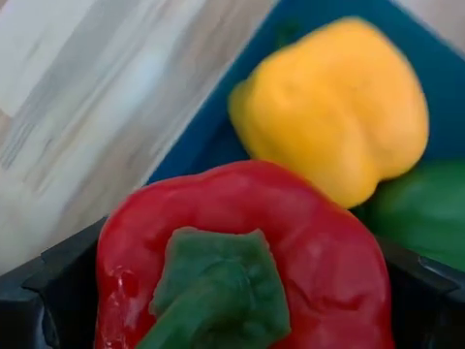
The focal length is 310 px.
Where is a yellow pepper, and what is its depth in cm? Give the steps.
Position in the image: (333, 107)
Opposite edges: (285, 46), (380, 180)
Span in the image = √((380 − 285)² + (180 − 46)²) = 164 px
True span ≈ 7.1 cm
Distance = focal length × true span ÷ span in the image = 310 × 7.1 ÷ 164 = 13.4 cm
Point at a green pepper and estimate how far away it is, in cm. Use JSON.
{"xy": [439, 213], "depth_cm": 13.3}
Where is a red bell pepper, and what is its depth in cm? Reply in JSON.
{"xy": [241, 253], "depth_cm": 7.0}
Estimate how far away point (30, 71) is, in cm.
19.7
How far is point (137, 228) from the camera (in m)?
0.077
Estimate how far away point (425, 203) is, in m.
0.135
